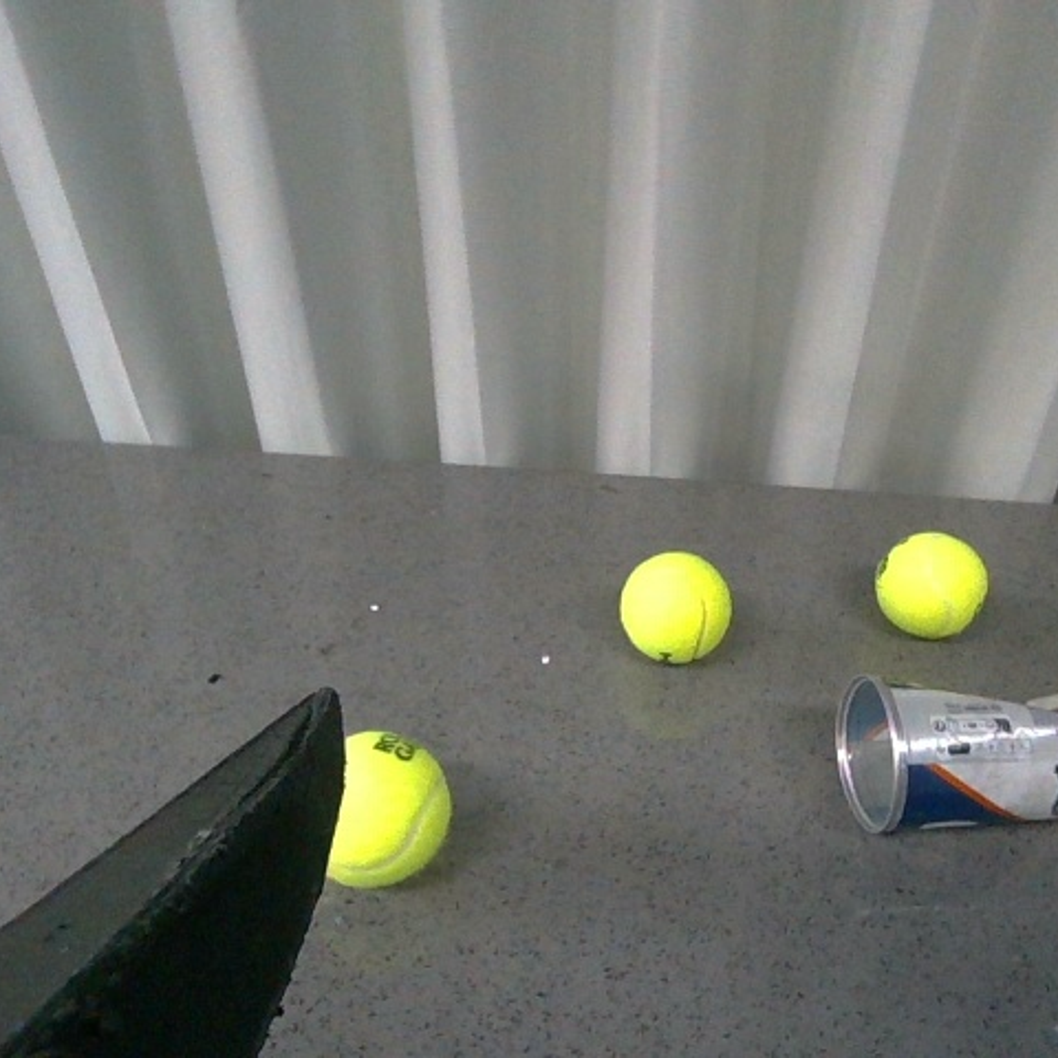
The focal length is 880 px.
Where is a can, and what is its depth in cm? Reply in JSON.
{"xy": [926, 759], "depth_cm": 39.3}
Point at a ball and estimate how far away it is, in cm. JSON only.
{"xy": [397, 805], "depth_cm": 36.9}
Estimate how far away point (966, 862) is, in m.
0.425
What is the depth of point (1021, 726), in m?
0.411
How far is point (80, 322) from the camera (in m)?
0.701
